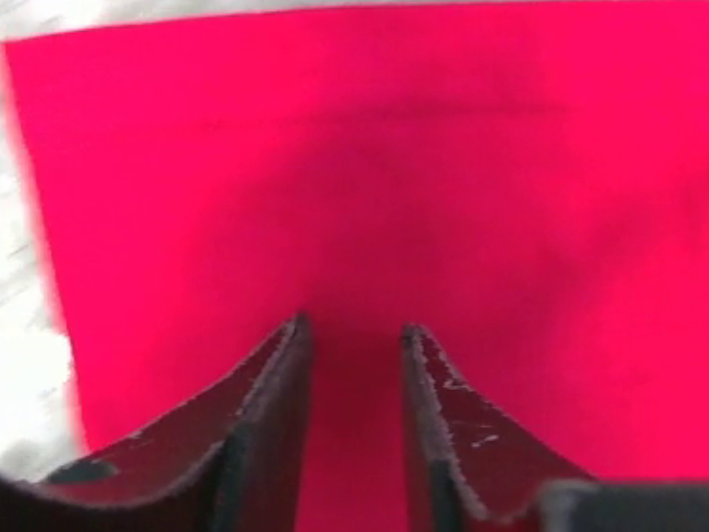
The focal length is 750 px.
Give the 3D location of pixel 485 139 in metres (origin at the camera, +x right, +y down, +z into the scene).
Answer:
(0.027, -0.026, 0.149)

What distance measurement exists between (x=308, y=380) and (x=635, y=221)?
7.5 cm

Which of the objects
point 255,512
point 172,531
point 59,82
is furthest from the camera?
point 59,82

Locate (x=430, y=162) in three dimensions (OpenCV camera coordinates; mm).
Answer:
(15, -21, 149)

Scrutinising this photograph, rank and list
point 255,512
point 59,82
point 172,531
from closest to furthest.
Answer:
point 172,531, point 255,512, point 59,82

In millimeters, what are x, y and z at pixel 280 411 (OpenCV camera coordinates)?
(-11, 22, 115)

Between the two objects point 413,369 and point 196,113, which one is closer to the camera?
point 413,369

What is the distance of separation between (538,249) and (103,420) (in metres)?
0.096

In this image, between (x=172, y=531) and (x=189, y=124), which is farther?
(x=189, y=124)

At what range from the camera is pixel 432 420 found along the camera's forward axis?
3.68 inches

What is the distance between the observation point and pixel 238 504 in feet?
0.283

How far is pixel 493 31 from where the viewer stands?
0.480 feet

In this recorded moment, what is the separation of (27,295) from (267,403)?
0.073 metres

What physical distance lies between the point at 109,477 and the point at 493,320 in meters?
0.096

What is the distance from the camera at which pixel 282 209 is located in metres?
0.149

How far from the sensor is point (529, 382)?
0.511ft

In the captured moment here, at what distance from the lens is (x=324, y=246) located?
0.151 meters

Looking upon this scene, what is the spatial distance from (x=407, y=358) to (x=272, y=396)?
0.027 meters

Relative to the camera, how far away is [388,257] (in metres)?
0.151

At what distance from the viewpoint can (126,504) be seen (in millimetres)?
52

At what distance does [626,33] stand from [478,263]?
5.6 centimetres

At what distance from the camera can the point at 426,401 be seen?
3.95 inches

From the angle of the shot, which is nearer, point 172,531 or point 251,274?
point 172,531
